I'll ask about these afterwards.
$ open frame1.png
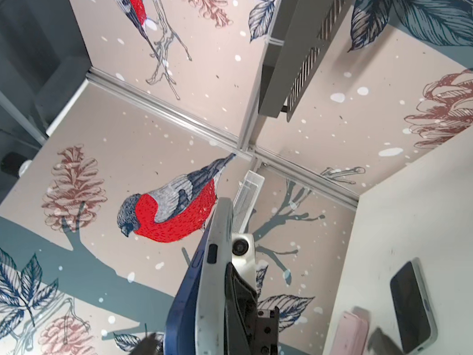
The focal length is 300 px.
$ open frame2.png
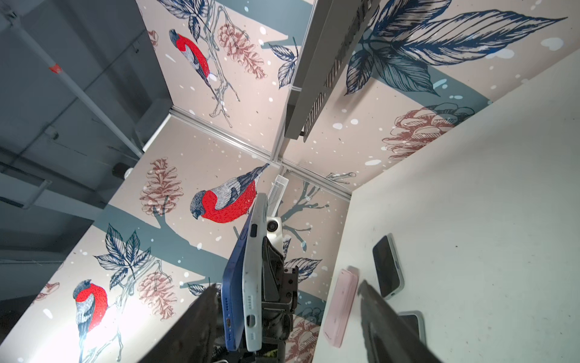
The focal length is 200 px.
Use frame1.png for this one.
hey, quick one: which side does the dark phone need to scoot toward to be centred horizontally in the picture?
Left
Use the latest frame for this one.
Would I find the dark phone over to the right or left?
Right
